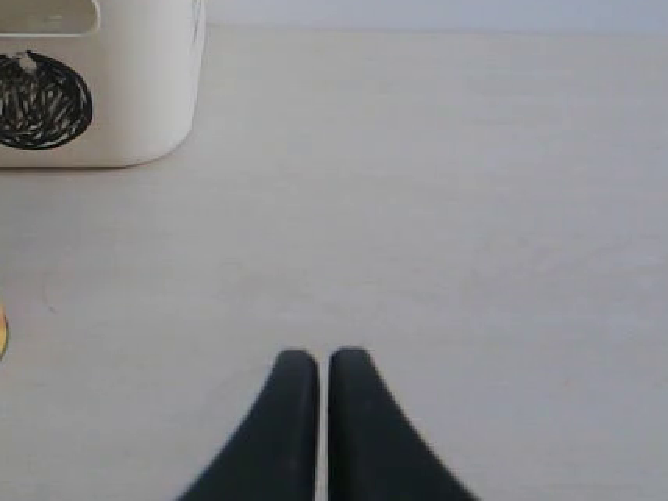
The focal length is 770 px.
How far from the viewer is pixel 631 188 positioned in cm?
48.3

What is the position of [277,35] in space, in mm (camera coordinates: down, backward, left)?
(-183, -645, 49)

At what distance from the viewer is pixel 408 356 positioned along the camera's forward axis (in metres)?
0.366

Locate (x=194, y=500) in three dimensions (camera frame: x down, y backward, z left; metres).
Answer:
(0.024, -0.077, 0.014)

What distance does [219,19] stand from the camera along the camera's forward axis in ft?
2.142

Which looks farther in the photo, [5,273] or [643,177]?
[643,177]

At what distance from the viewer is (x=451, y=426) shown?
33.6 cm

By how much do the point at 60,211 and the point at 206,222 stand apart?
84 millimetres

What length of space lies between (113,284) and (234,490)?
333mm

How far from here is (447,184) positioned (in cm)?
47.9

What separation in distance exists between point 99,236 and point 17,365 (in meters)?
0.095

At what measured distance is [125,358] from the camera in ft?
1.176

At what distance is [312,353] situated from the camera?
364 millimetres

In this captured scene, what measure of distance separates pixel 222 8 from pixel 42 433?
0.427 meters

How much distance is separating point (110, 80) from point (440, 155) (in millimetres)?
214

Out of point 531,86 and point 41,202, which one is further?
point 531,86

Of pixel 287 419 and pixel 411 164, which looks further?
pixel 411 164

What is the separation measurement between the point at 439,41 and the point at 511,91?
9.9 centimetres

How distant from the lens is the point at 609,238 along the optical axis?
44.3cm

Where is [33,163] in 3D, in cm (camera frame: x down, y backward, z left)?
(-5.3, -46.6, 18.2)

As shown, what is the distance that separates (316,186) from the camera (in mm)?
471

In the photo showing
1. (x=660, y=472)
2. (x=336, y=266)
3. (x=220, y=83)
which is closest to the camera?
(x=660, y=472)

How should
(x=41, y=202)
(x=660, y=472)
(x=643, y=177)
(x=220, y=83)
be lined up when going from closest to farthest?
1. (x=660, y=472)
2. (x=41, y=202)
3. (x=643, y=177)
4. (x=220, y=83)
